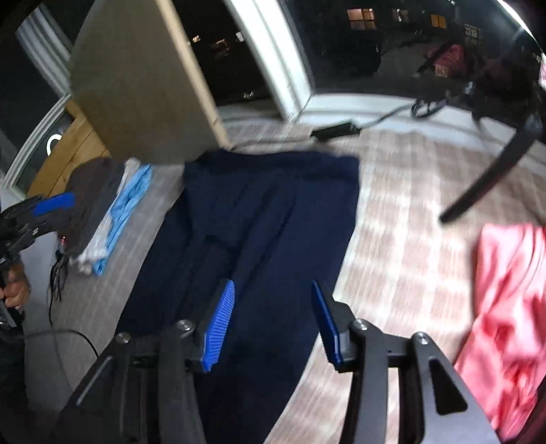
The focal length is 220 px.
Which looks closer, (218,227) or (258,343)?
(258,343)

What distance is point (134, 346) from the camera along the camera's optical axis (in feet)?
0.19

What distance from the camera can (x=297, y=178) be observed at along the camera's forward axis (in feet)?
0.79

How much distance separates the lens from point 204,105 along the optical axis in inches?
10.58

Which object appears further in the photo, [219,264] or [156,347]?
[219,264]

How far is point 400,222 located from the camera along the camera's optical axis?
0.18 meters

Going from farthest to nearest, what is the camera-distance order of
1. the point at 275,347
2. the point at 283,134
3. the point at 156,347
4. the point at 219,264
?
1. the point at 283,134
2. the point at 219,264
3. the point at 275,347
4. the point at 156,347

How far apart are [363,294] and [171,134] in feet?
1.30

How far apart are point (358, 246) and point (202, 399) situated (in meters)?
0.21

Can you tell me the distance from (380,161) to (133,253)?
0.40 metres

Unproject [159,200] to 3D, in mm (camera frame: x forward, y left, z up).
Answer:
(365, 211, 42)

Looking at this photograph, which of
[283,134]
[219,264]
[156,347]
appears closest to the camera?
[156,347]

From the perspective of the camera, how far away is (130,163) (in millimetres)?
395

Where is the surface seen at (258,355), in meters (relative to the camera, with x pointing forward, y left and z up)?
(0.156, 0.012, -0.111)

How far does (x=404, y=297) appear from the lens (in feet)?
0.49

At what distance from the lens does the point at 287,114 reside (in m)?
0.31

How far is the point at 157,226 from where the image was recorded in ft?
1.06

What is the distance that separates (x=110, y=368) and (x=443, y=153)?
0.34 m

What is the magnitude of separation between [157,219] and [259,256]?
23.1 centimetres

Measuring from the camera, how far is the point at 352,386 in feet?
0.16

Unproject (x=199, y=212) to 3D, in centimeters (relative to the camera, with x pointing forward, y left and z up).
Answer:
(25.5, 8.9, 1.2)

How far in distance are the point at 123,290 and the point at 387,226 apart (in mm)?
385

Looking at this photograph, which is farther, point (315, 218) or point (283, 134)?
point (283, 134)
